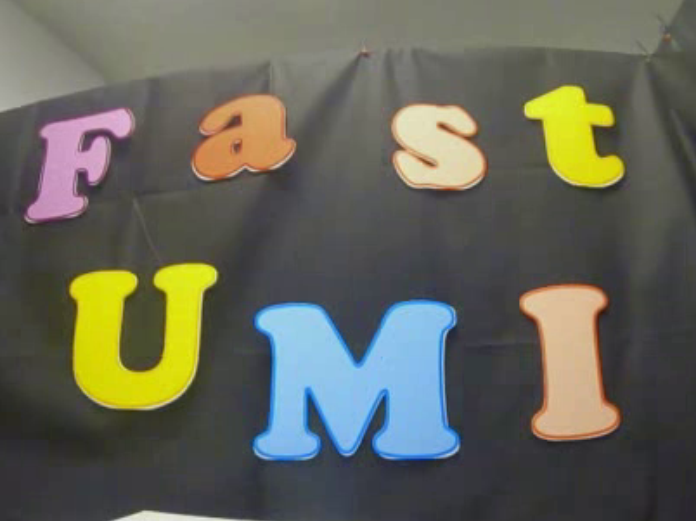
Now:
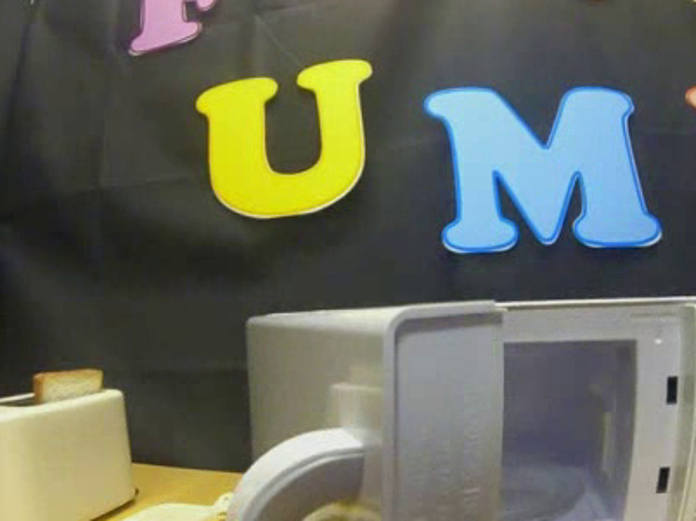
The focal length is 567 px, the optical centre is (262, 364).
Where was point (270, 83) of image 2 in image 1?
[132, 278]
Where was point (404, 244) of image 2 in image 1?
[223, 445]
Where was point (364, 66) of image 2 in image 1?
[211, 271]
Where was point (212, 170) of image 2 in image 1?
[74, 356]
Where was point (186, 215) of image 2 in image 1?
[50, 392]
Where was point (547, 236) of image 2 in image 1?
[347, 448]
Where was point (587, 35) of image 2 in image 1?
[434, 233]
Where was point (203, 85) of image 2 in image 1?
[79, 267]
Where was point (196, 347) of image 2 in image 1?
[48, 505]
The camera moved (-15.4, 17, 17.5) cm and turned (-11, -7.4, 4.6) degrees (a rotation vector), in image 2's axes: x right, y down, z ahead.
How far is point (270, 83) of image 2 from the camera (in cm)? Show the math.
In image 1: (132, 278)
Lens distortion: too large to triangulate
Depth ≈ 88.1 cm
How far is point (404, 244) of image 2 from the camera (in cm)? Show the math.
In image 1: (223, 445)
Lens distortion: too large to triangulate
Depth ≈ 81.1 cm
